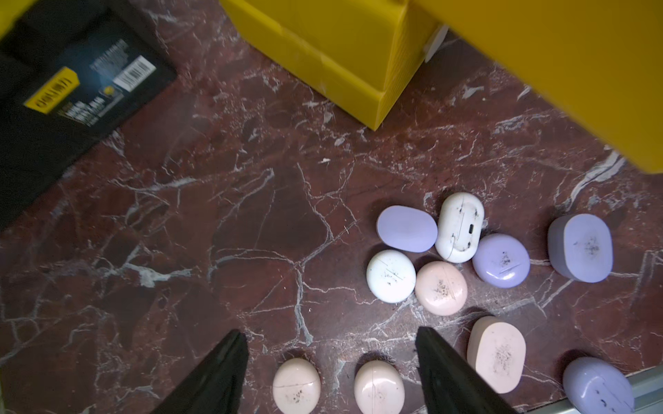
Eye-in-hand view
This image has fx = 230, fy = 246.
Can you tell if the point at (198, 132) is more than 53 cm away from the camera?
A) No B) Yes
A)
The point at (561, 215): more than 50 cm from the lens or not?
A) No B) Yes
A)
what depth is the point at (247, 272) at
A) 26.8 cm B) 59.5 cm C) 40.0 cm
A)
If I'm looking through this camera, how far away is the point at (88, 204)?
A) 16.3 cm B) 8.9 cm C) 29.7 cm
C)
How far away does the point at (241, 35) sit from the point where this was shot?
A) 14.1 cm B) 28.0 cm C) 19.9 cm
B)
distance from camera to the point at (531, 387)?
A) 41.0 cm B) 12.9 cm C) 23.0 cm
C)
